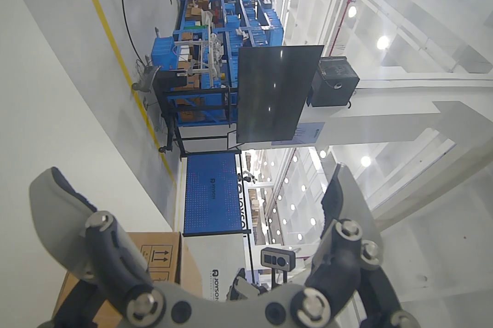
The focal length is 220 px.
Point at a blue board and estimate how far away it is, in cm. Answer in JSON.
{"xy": [213, 210], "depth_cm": 345.2}
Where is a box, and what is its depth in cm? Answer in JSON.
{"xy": [178, 267], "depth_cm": 30.6}
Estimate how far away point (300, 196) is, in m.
5.919
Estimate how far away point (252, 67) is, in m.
2.177
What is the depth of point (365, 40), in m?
4.422
